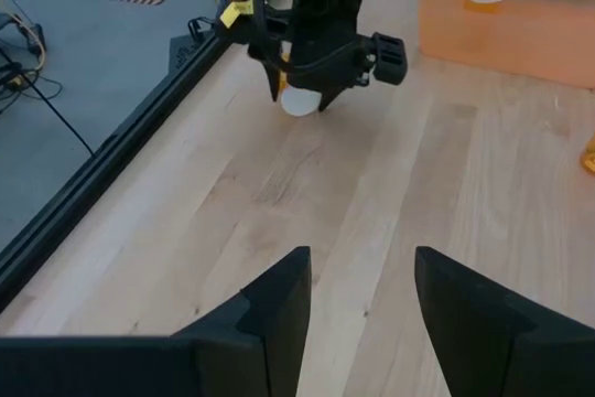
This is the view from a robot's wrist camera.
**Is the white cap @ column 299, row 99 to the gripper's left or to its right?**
left

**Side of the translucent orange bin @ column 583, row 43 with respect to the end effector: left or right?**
right

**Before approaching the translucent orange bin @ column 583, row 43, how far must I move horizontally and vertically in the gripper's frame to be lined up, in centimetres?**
right 24.1; up 8.4

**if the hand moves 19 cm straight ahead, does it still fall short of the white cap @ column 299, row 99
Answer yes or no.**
yes

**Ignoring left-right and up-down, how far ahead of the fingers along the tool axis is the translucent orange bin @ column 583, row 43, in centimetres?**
29.2

